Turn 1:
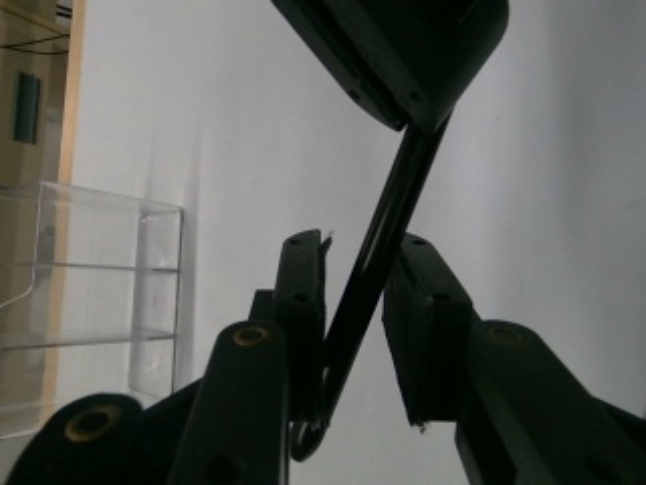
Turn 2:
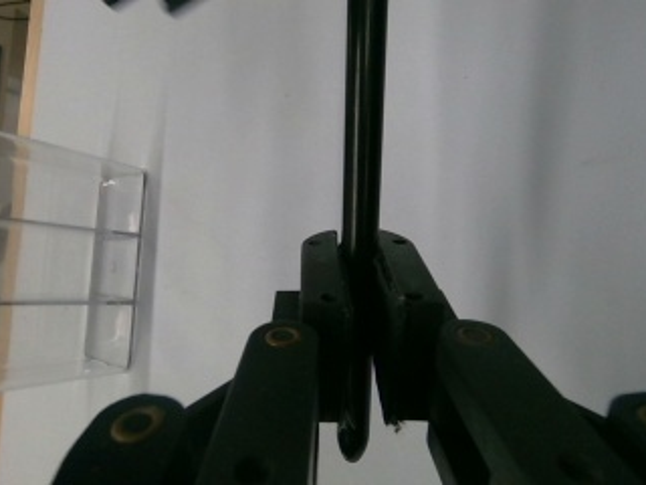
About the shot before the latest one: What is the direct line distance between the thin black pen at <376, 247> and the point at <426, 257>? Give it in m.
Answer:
0.015
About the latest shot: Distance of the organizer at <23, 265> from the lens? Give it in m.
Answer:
0.214
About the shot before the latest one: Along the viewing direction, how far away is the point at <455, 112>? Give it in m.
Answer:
0.172
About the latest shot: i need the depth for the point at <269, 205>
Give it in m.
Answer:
0.212
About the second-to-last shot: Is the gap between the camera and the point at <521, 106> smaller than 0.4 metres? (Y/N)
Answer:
Y.
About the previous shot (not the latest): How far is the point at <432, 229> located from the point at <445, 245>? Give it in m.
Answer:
0.008
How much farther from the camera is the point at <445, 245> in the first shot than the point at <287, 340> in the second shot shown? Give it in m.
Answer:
0.100
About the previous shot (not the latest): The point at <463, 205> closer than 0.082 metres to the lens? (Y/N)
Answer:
N.
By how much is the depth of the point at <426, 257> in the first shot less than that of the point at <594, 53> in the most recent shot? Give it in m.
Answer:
0.050
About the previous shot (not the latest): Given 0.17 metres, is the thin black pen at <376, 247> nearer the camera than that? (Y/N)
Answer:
Y.
